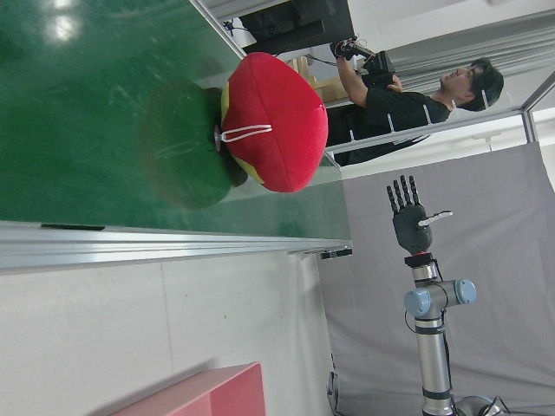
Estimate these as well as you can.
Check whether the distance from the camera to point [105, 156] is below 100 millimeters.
no

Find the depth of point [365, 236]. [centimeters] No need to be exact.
Depth: 174 centimeters.

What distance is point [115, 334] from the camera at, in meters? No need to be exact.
Its depth is about 0.52 meters.

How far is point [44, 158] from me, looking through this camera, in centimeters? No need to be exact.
Its depth is about 20 centimeters.

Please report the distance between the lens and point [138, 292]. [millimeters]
Maybe 578 millimeters.

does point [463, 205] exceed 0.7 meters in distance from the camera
yes

